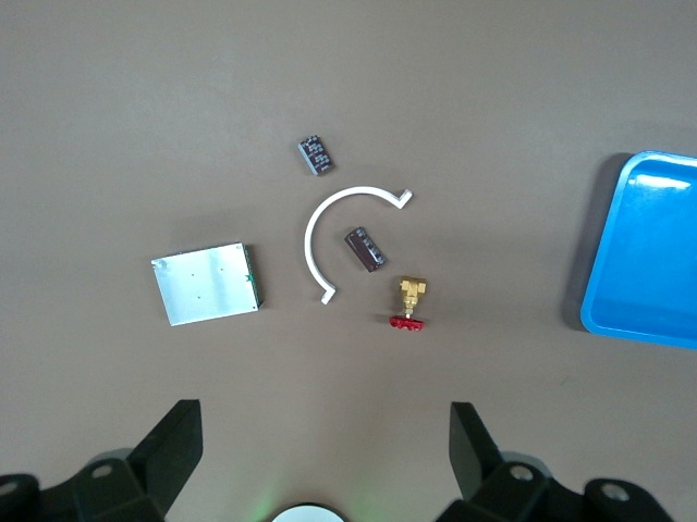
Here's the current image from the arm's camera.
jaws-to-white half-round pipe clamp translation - 3.7 centimeters to the right; 12.8 centimeters up; 43.0 centimeters forward
